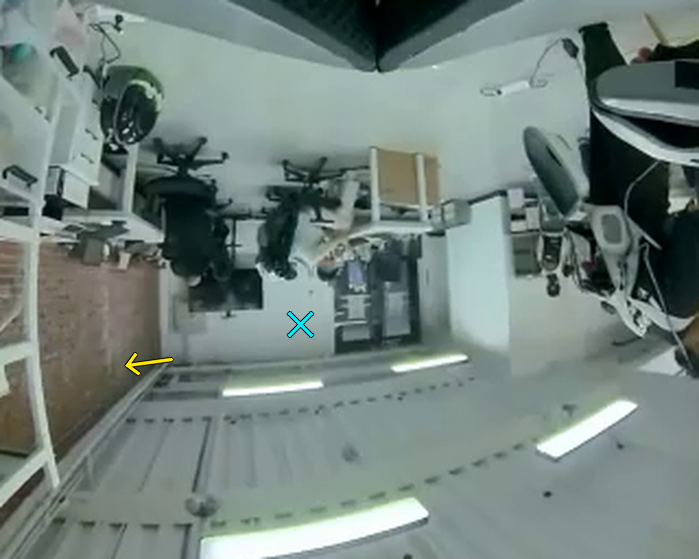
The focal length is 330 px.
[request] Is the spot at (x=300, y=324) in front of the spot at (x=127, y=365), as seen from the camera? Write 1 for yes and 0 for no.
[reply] 0
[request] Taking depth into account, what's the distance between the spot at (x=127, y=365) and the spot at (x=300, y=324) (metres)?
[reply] ~2.57 m
